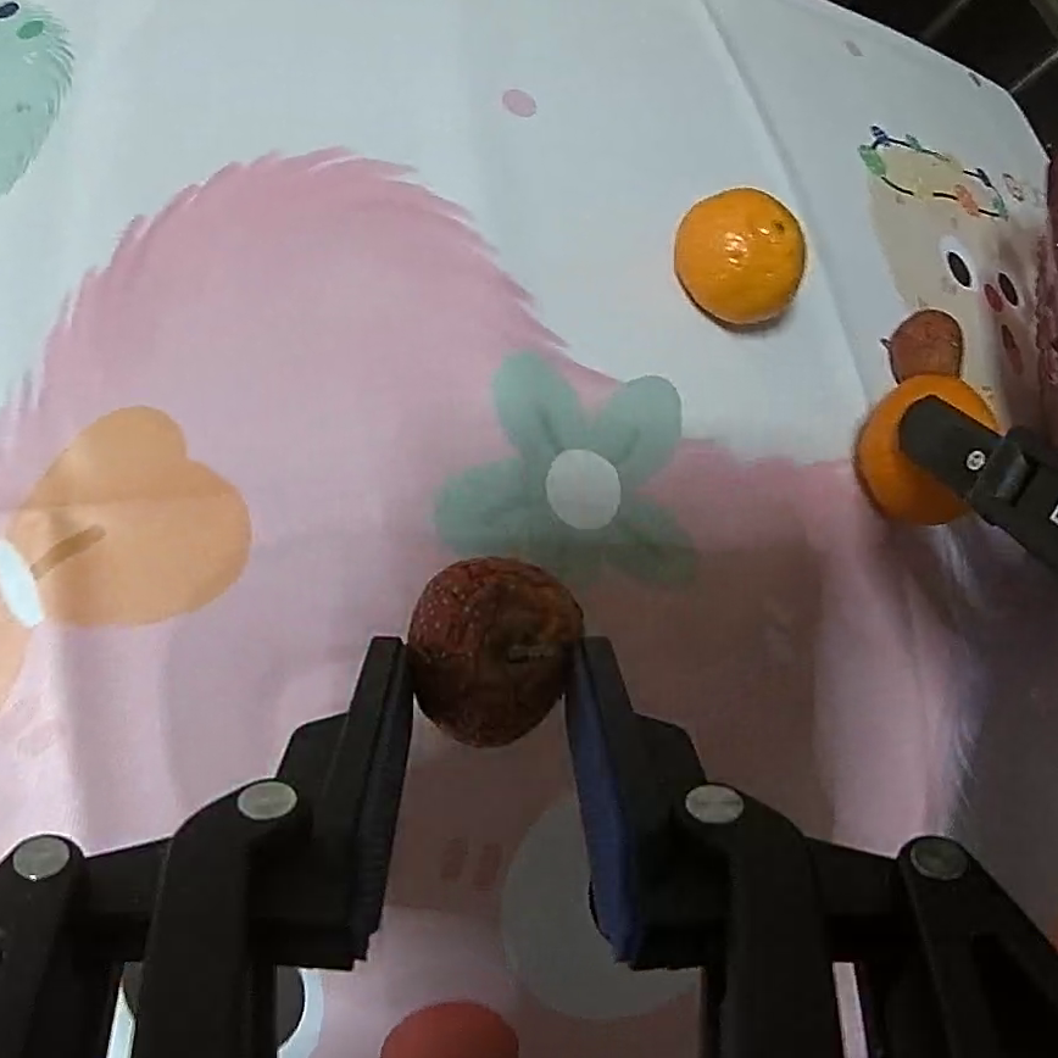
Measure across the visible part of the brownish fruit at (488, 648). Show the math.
Physical span ≈ 3.2 cm
Edge pixels: (457, 740), (518, 561)
Span in the image = √((518 - 457)² + (740 - 561)²) = 189 px
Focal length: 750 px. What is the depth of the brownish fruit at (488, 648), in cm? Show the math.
Distance = focal length × physical span / span in the image = 750 × 3.2 / 189 = 12.7 cm
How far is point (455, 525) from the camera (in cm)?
17.9
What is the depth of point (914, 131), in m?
0.314
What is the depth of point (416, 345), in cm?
18.9
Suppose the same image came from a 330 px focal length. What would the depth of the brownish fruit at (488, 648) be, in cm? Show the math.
Distance = focal length × physical span / span in the image = 330 × 3.2 / 189 = 5.6 cm
